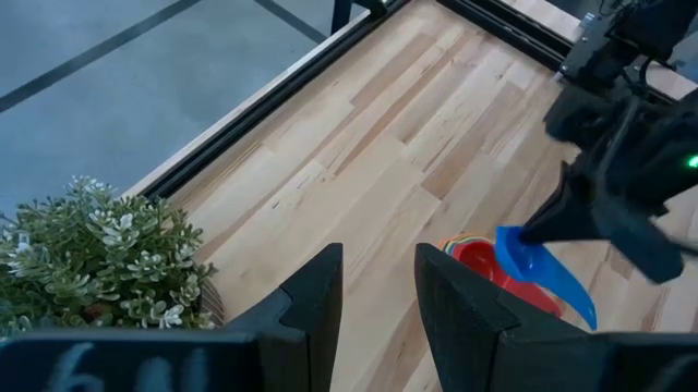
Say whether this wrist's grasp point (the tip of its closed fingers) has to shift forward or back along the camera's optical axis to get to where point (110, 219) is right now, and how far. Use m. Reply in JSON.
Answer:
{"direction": "forward", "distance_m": 0.111}

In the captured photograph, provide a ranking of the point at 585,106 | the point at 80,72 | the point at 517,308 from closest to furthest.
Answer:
1. the point at 517,308
2. the point at 585,106
3. the point at 80,72

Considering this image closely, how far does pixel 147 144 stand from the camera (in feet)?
4.640

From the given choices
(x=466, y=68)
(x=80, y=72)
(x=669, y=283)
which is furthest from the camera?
(x=80, y=72)

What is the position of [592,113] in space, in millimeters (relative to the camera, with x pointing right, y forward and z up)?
(170, 246, 60)

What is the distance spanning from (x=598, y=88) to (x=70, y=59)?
1.973 m

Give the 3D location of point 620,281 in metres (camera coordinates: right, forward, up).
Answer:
(0.368, 0.478, -0.114)

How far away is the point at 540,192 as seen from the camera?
20.73 inches

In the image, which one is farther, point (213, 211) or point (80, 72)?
point (80, 72)

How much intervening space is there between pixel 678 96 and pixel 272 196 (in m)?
0.767

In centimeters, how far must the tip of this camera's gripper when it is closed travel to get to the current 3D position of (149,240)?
19.3

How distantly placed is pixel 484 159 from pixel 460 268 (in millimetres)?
492

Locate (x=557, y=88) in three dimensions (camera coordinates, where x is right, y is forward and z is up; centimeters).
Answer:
(37.3, 63.1, 19.9)

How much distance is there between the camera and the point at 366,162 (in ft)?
1.671

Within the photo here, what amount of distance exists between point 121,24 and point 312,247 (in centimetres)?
185.8

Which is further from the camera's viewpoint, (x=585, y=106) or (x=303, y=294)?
(x=585, y=106)

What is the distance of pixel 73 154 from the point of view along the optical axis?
1.358 meters

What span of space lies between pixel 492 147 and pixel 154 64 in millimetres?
1618

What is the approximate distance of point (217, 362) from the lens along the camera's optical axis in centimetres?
3.6

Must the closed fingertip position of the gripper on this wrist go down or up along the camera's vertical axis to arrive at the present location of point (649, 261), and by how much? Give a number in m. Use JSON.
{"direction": "down", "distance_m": 0.020}

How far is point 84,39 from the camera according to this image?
1.611 m

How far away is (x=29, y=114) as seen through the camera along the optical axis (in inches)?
55.33

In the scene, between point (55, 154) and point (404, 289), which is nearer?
point (404, 289)

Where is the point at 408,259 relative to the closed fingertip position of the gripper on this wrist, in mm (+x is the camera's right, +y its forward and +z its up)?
(63, 343, -59)

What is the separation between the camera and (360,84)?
57.4 cm

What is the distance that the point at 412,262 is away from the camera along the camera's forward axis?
0.452m

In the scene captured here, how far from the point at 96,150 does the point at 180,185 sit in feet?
4.005
